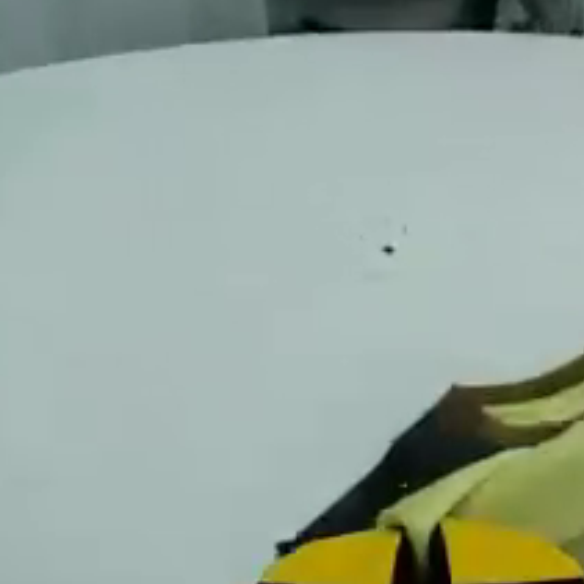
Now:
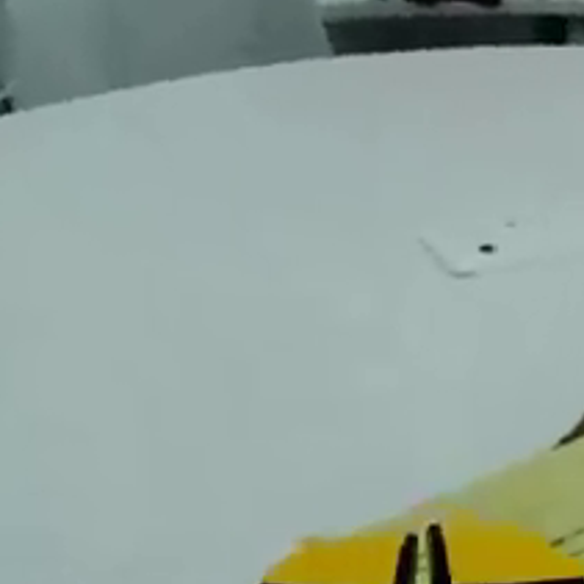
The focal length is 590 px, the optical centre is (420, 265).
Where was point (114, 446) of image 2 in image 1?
[121, 402]
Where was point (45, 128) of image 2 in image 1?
[9, 98]
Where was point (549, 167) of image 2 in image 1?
[455, 168]
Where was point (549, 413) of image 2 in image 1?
[432, 381]
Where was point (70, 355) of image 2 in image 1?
[73, 329]
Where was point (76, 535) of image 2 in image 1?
[101, 469]
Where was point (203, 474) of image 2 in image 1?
[189, 421]
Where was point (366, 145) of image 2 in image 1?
[301, 139]
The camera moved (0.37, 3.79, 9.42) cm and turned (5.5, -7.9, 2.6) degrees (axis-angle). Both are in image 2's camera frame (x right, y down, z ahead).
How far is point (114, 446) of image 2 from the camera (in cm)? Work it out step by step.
In image 1: (121, 402)
Lens distortion: too large to triangulate
Depth by eye ≈ 21.1 cm
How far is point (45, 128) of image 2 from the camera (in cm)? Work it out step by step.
In image 1: (9, 98)
Lens distortion: too large to triangulate
Depth by eye ≈ 60.2 cm
